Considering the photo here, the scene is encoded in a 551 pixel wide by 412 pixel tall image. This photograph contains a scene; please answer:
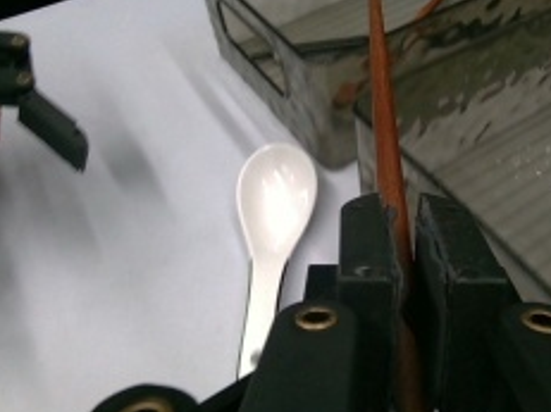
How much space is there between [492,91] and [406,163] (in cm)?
10.5

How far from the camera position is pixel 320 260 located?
10.22 inches

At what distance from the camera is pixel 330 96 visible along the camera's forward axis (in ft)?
0.83

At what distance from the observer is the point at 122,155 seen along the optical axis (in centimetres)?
33.2

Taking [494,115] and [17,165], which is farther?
[17,165]

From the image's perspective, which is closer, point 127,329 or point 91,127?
point 127,329

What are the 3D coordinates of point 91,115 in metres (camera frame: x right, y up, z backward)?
(-0.120, 0.060, -0.362)

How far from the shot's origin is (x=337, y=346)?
0.06 metres

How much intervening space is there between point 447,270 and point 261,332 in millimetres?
164

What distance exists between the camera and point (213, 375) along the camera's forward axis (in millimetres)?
233

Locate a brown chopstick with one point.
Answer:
(382,103)

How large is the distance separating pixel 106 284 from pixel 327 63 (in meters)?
0.15

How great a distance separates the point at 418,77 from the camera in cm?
22.6

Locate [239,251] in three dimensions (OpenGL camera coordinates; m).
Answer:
(-0.017, -0.023, -0.272)

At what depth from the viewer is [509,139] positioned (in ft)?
0.95

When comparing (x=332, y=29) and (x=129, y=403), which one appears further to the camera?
(x=332, y=29)

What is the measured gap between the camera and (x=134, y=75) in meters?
0.38
